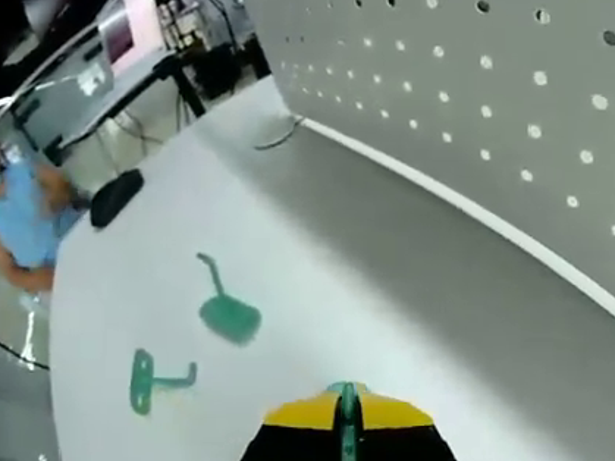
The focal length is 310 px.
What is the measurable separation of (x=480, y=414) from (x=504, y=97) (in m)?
0.142

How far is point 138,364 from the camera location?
18.7cm

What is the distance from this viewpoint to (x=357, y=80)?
191 mm

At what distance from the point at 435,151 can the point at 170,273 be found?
21.8 cm

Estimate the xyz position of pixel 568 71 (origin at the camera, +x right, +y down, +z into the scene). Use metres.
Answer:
(0.089, -0.060, 0.070)

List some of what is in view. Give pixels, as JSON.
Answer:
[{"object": "gripped hook", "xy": [345, 408]}]

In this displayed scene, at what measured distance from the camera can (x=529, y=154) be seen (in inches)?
4.41

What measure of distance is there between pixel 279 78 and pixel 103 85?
2.465ft

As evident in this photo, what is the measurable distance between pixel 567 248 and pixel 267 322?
0.173 metres

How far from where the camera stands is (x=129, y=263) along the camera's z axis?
0.274 meters

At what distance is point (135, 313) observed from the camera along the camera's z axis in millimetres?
225

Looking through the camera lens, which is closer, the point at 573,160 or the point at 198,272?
the point at 573,160

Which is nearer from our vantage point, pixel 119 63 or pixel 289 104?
pixel 289 104

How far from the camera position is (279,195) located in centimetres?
25.2

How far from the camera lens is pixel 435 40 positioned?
0.117 m

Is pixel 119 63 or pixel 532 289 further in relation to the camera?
pixel 119 63

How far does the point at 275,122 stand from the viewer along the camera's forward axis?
0.349 meters

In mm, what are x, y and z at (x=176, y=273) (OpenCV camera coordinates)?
(-107, 34, 237)
